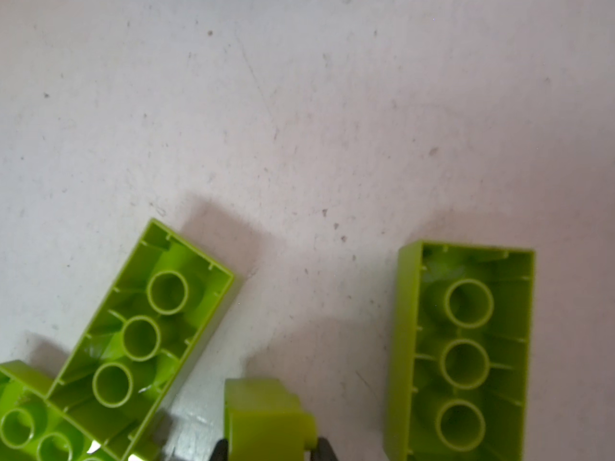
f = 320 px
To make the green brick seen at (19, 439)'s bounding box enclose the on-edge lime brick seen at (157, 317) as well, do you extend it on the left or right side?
right
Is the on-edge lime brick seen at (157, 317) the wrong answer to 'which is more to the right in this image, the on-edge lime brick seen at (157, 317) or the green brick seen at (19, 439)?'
no
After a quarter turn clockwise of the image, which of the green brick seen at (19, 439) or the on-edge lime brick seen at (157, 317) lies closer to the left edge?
the green brick
